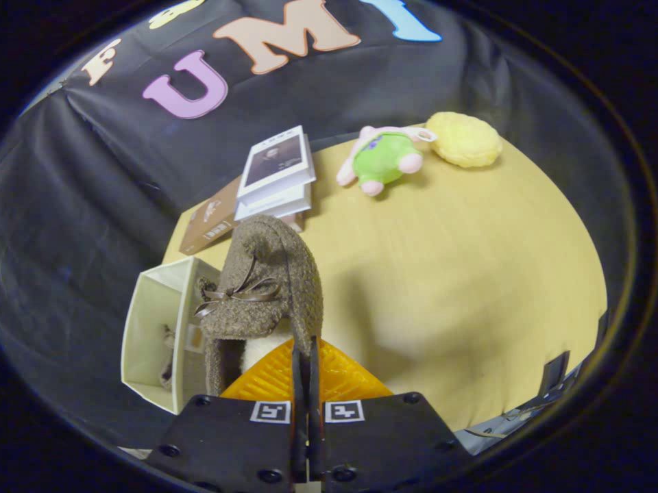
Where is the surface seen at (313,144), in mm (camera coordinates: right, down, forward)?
(-47, -420, 731)

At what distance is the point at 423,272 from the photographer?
0.32 meters

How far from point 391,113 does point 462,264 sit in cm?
63.6

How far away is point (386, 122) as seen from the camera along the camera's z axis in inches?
25.80

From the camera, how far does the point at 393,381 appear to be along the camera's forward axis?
24.6 centimetres

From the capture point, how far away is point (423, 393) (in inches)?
8.61

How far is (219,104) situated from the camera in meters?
0.57

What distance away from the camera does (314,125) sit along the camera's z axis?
68.9 centimetres

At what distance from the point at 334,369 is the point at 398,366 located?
8.51 inches

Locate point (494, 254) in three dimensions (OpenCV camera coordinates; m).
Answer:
(0.268, 0.011, 0.290)

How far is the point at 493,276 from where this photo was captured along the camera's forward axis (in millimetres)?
274

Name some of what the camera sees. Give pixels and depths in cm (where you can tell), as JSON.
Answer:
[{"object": "yellow plush", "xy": [465, 139], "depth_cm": 34.3}, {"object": "wooden table", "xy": [454, 274], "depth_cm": 30.3}, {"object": "cream storage box", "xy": [153, 328], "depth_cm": 31.4}, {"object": "brown fuzzy shoe", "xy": [266, 287]}, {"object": "brown book", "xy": [211, 222], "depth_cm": 50.1}]

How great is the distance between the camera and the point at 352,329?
1.029 feet

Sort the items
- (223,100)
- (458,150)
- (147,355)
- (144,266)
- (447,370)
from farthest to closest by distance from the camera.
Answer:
(144,266)
(223,100)
(458,150)
(147,355)
(447,370)

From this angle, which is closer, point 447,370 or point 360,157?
point 447,370

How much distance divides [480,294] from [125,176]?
1.24m

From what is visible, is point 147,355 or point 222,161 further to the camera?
point 222,161

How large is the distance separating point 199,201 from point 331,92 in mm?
783
